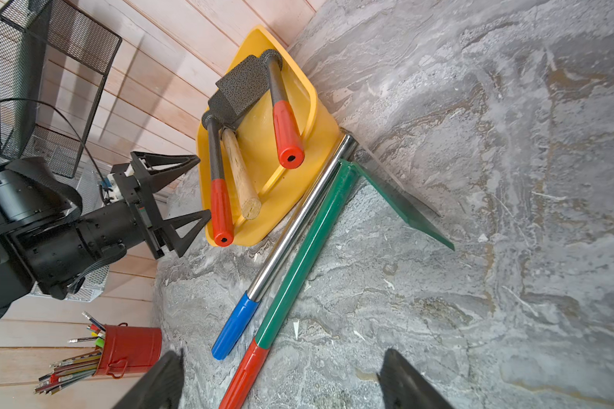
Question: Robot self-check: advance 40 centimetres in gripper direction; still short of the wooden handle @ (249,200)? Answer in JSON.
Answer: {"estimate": false}

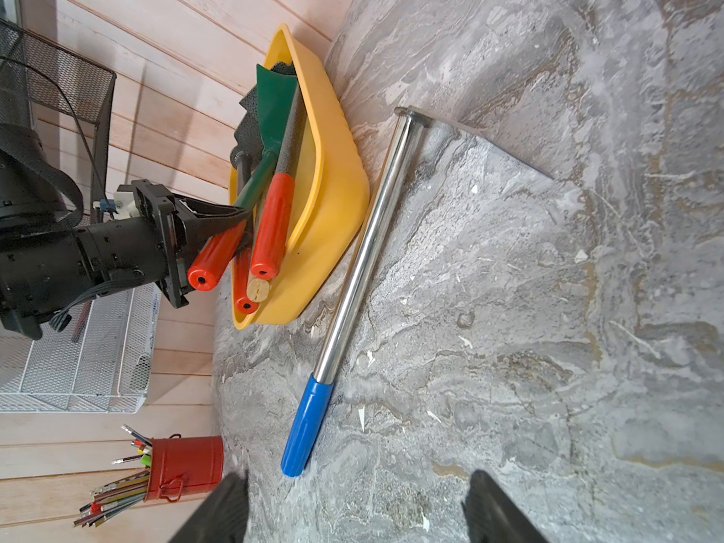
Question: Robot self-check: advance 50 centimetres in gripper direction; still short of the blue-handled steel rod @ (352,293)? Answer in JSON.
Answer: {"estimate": false}

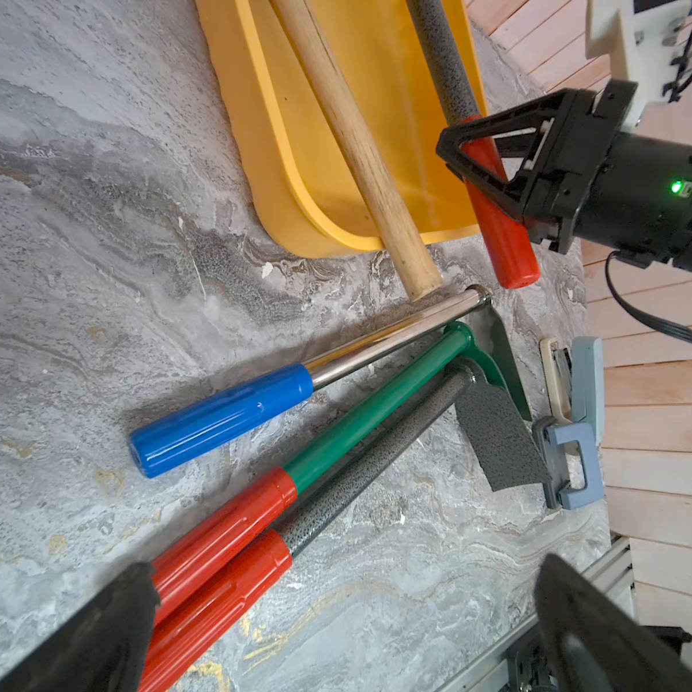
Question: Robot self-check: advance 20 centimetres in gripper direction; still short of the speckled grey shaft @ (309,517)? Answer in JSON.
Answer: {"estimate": false}

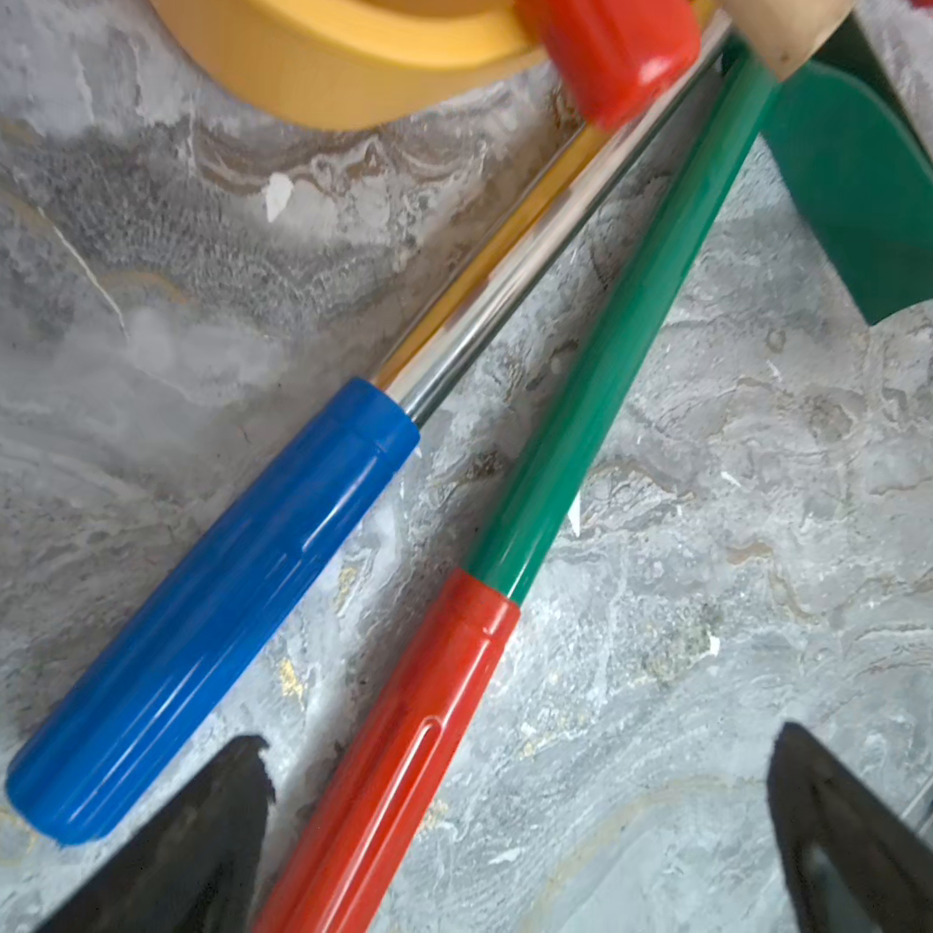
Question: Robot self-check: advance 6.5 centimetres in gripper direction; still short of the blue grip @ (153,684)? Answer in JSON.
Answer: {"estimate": false}

